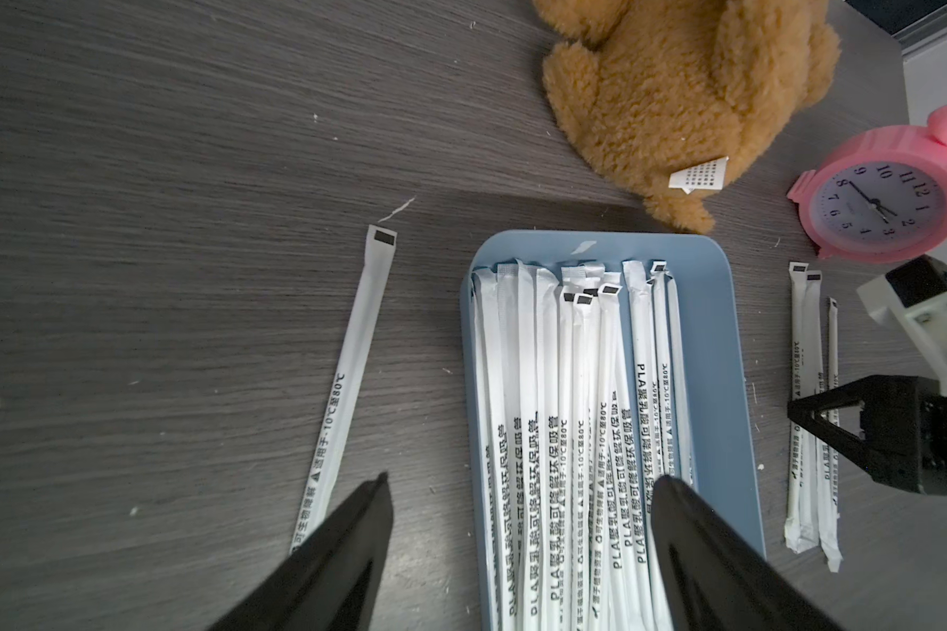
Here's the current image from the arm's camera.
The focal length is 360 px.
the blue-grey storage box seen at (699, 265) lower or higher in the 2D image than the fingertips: higher
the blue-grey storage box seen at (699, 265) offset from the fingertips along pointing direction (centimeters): 17
